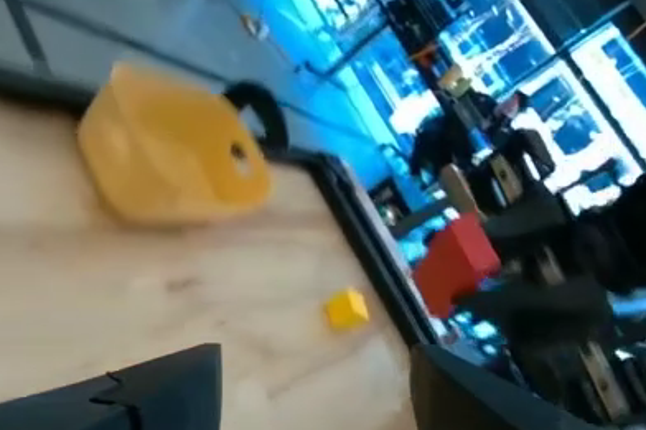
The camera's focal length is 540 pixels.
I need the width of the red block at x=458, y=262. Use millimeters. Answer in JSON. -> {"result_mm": 44}
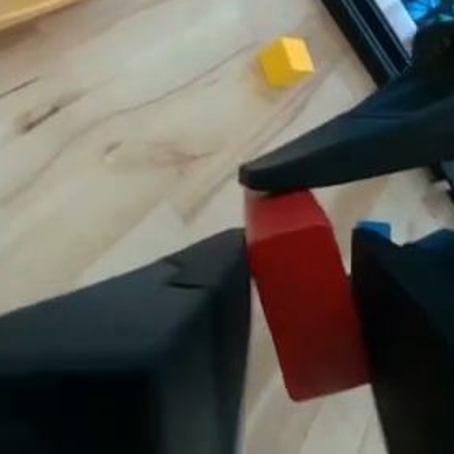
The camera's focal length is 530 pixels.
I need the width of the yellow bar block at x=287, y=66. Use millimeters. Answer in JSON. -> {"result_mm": 39}
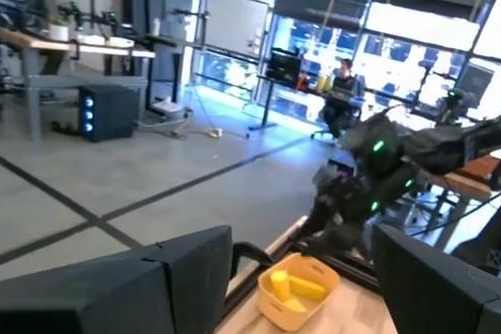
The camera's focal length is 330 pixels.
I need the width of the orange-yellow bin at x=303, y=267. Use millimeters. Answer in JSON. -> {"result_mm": 115}
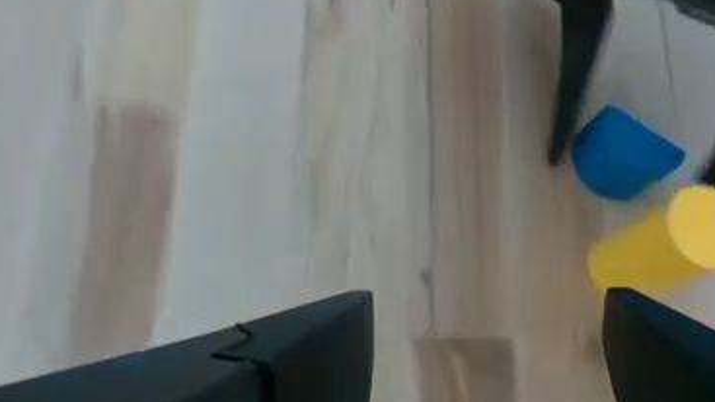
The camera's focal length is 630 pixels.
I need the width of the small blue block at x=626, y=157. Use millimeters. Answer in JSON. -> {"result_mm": 36}
